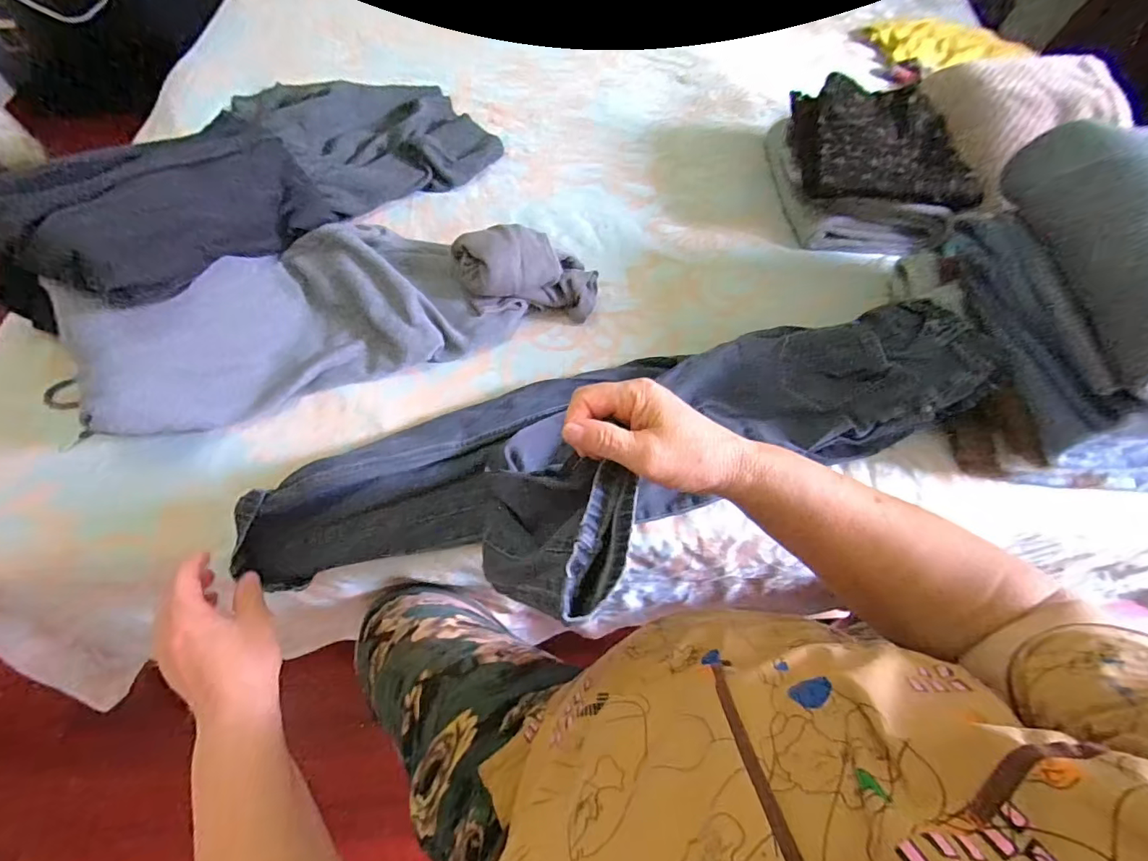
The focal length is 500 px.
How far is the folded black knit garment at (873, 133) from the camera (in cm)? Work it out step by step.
Opposite edges: (791, 152), (971, 170)
Actual size ≈ 27.7 cm
Size in pixels = √((971 − 791)² + (170 − 152)²) = 181 px
Distance from the camera = focal length × actual size / size in pixels = 500 × 27.7 / 181 = 76.5 cm
